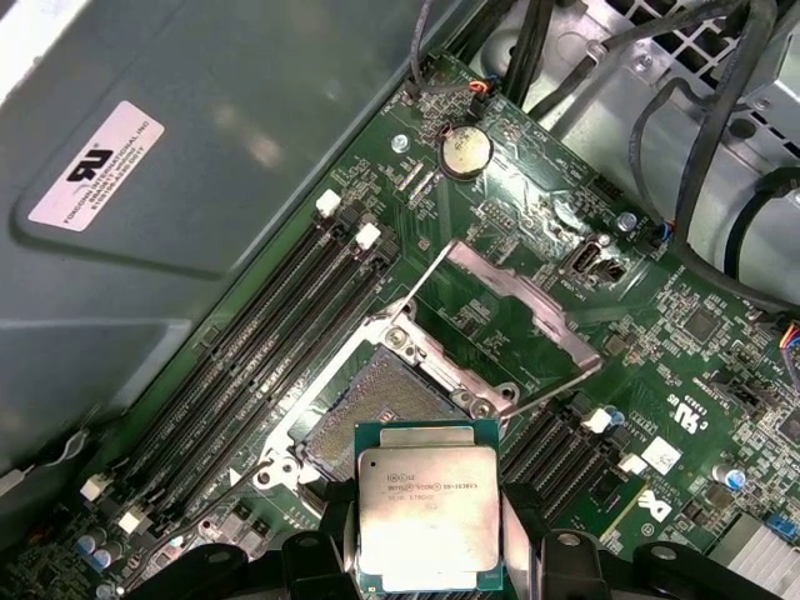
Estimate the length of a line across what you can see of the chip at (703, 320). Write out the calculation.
True size ≈ 1.3 cm
Edges: (692, 336), (710, 312)
Apparent size = √((710 - 692)² + (336 - 312)²) = 30 px
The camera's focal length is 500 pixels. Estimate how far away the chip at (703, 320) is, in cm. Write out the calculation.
Distance from the camera = focal length × true size / apparent size = 500 × 1.3 / 30 = 21.7 cm
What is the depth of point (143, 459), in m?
0.211
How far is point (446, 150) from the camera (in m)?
0.204
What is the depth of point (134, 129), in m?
0.102
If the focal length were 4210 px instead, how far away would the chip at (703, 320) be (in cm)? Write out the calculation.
Distance from the camera = focal length × true size / apparent size = 4210 × 1.3 / 30 = 182.4 cm
